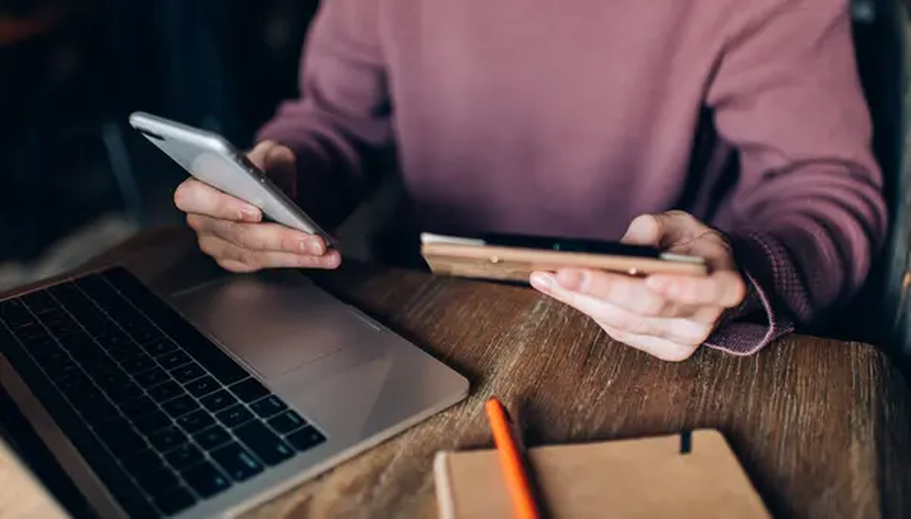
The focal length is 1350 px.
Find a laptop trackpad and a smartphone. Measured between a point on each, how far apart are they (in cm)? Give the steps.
Laptop trackpad: pixel (272, 319), depth ≈ 74.8 cm
Smartphone: pixel (545, 257), depth ≈ 62.8 cm
Gap across the image ≈ 14.7 cm
Depth gap = 74.8 - 62.8 = 12.0 cm
Distance = √(gap across the image² + depth gap²) = √(14.7² + 12.0²) = 19.0 cm
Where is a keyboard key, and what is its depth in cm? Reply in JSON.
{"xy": [264, 443], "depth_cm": 63.3}
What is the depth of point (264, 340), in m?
0.724
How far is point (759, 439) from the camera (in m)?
0.642
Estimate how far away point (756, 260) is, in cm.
74.7
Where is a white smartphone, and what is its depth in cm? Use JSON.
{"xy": [223, 170], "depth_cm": 71.4}
